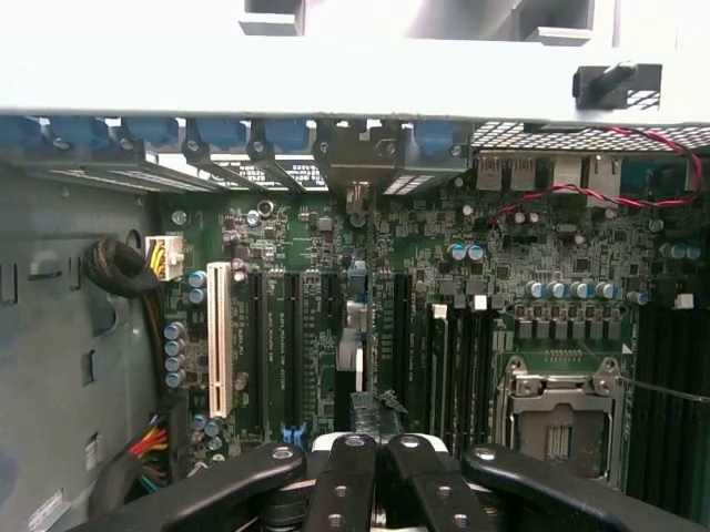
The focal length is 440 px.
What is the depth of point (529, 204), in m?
0.243
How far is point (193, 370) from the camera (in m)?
0.251
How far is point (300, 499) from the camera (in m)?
0.092
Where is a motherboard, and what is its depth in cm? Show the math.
Position in the image: (494, 320)
Edge pixels: (165, 300), (638, 326)
Size in pixels = sqrt((638 - 165)^2 + (326 - 300)^2) = 474 px
Real size ≈ 27.4 cm
Depth = focal length * real size / size in pixels = 440 * 27.4 / 474 = 25.4 cm
